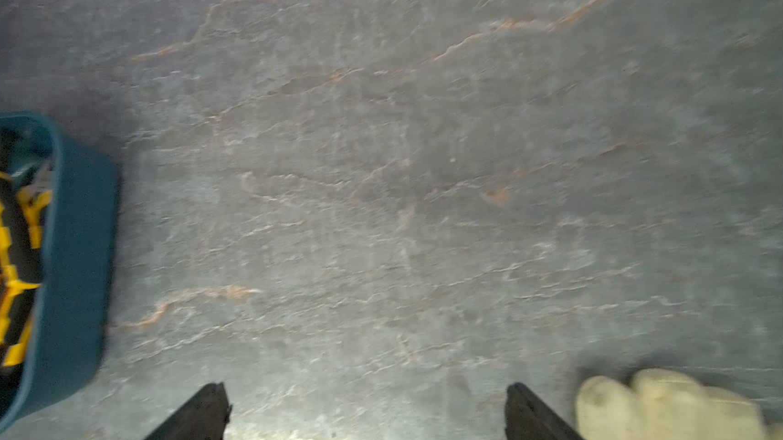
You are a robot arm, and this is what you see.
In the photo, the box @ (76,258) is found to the left of the gripper.
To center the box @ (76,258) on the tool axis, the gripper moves 24.0 cm to the left and 4.7 cm down.
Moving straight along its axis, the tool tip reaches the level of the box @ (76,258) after 15.5 cm.
